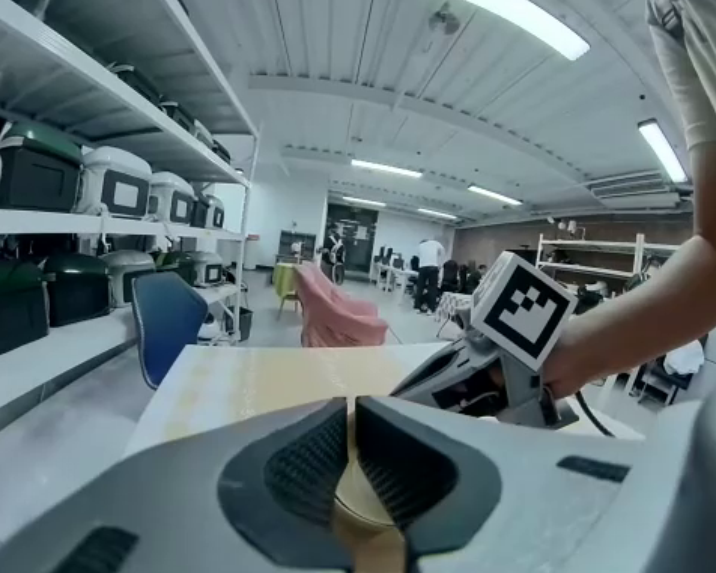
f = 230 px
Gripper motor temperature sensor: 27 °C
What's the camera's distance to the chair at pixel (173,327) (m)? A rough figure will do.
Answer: 0.8 metres
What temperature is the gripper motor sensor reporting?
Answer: The gripper motor sensor is reporting 27 °C.
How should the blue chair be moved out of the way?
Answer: Hold its backrest and slide it gently.
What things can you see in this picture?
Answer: I can see gripper jaws, a table, a blue chair, a pink-covered seat, shelves of bins, ceiling lights, a person's arm and people in the background.
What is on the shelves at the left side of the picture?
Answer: The shelves hold a row of bulky containers, some dark with green tops and some white.
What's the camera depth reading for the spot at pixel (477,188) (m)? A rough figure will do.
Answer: 3.8 metres
